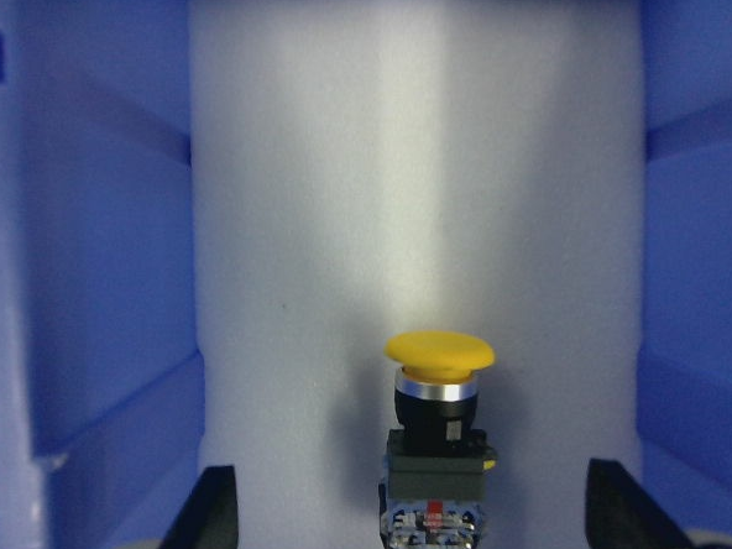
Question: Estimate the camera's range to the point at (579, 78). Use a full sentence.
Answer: The depth of the point at (579, 78) is 22.0 centimetres.

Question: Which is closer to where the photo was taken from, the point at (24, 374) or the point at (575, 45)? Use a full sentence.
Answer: When the point at (24, 374) and the point at (575, 45) are compared by distance to the camera, the closer is the point at (24, 374).

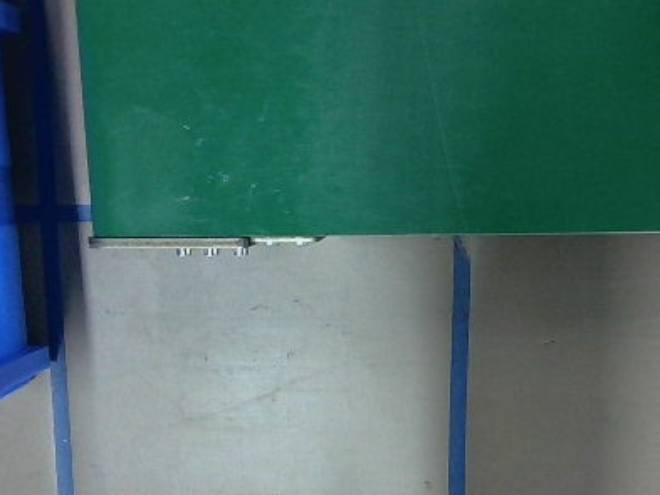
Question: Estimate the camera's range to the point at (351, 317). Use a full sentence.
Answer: The depth of the point at (351, 317) is 45.6 centimetres.

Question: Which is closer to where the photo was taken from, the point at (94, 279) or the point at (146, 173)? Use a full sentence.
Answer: When the point at (94, 279) and the point at (146, 173) are compared by distance to the camera, the closer is the point at (146, 173).

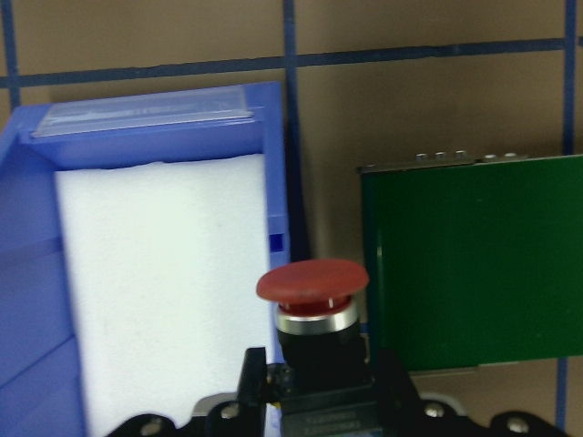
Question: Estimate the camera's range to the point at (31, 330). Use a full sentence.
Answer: The depth of the point at (31, 330) is 30.2 centimetres.

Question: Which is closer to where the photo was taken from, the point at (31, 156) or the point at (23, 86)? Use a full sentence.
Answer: When the point at (31, 156) and the point at (23, 86) are compared by distance to the camera, the closer is the point at (31, 156).

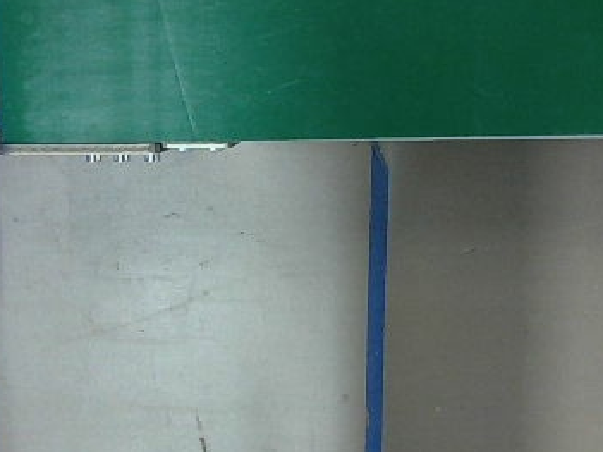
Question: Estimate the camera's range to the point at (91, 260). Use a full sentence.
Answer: The depth of the point at (91, 260) is 46.3 centimetres.

